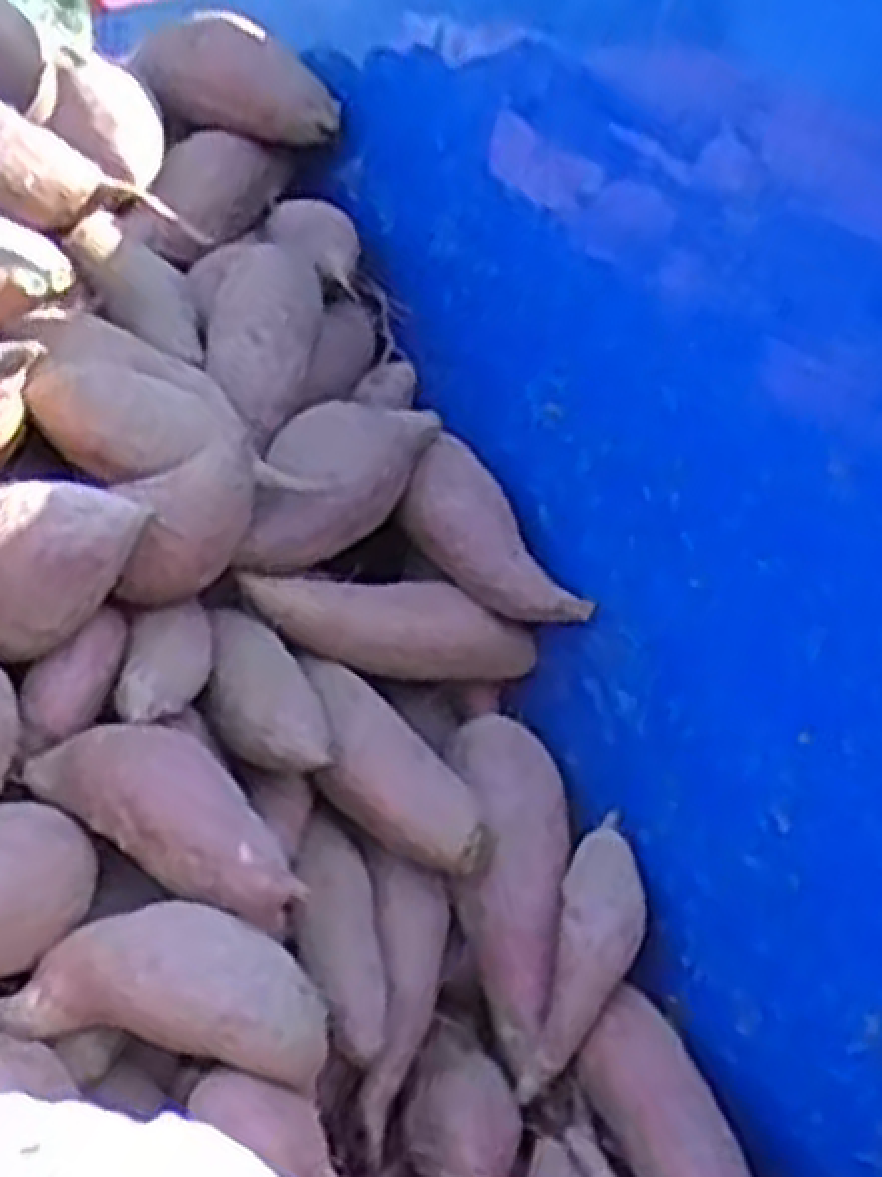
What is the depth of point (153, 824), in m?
0.561
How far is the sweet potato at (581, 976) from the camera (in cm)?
65.2
